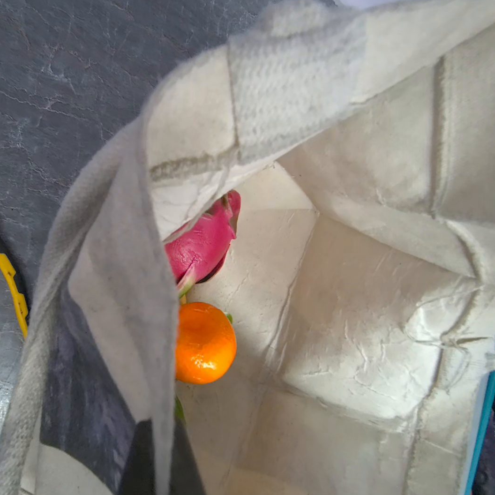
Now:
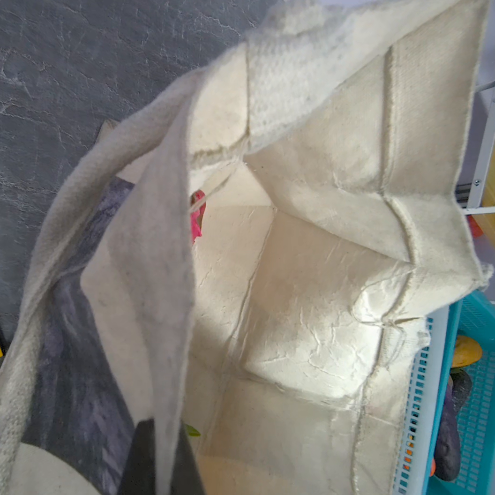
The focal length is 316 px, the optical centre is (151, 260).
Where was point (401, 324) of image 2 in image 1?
[464, 344]
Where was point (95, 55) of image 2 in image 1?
[140, 53]
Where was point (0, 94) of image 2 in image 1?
[46, 90]
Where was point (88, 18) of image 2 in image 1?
[134, 15]
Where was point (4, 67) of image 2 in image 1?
[52, 63]
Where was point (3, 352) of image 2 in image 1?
hidden
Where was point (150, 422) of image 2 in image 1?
on the gripper
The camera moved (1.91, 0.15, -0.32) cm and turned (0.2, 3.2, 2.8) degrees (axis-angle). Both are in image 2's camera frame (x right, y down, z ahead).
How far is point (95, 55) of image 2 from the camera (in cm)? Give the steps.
Match in image 1: (140, 53)
Lens distortion: small, but non-square pixels can throw off triangulation
Depth by eye ≈ 33.7 cm
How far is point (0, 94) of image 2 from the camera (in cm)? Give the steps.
Match in image 1: (46, 90)
Lens distortion: small, but non-square pixels can throw off triangulation
Depth by eye ≈ 29.5 cm
